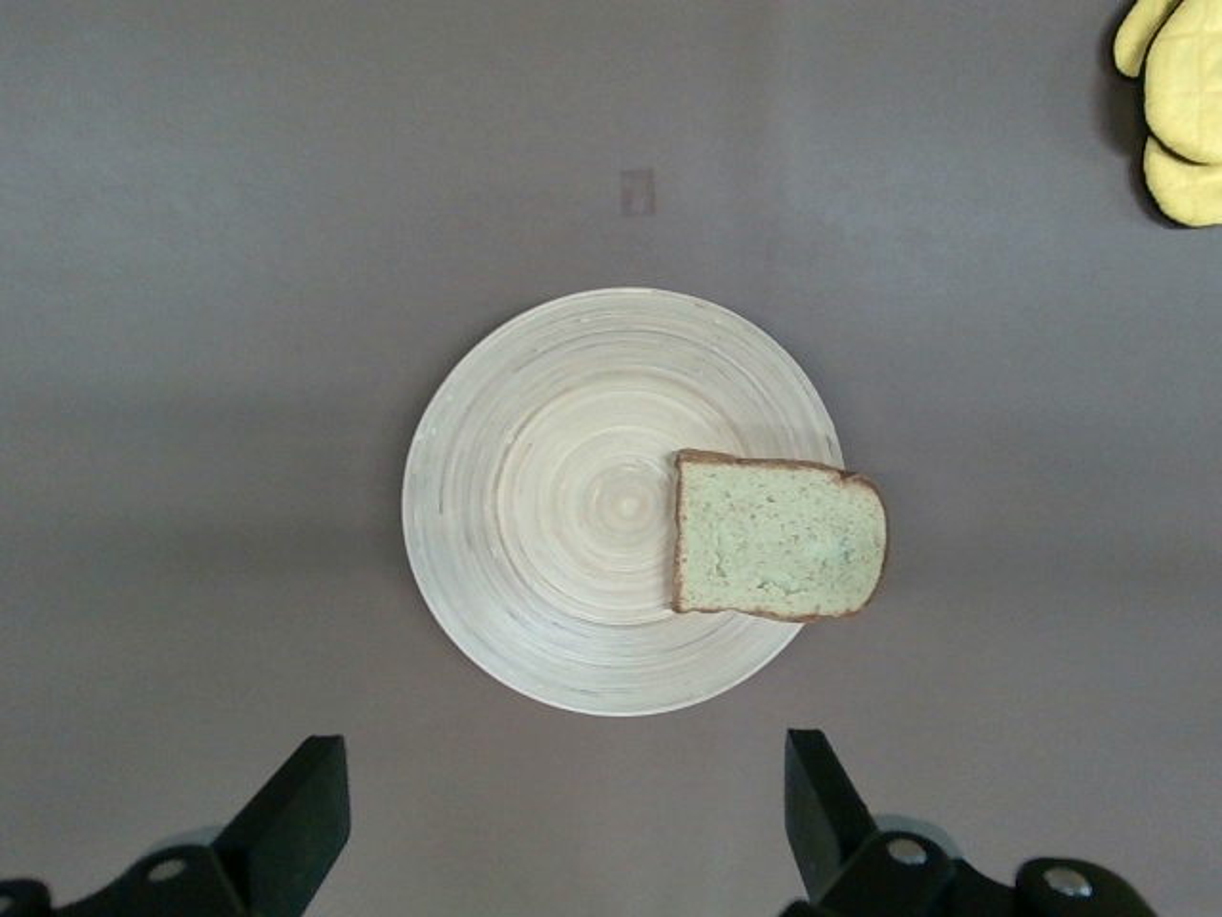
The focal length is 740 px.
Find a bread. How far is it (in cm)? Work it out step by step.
Location: (783, 539)
Edges: (677, 529), (885, 548)
Size in pixels = √((885 - 677)² + (548 - 529)²) = 209 px
Real size ≈ 13.8 cm
Depth = focal length · real size / size in pixels = 740 · 13.8 / 209 = 48.9 cm
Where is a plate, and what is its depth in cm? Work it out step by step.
Location: (548, 438)
Edges: (561, 705), (667, 293)
Size in pixels = √((667 - 561)² + (705 - 293)²) = 425 px
Real size ≈ 29.4 cm
Depth = focal length · real size / size in pixels = 740 · 29.4 / 425 = 51.2 cm
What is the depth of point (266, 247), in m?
0.481
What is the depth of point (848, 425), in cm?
53.7
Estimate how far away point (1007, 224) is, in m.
0.512
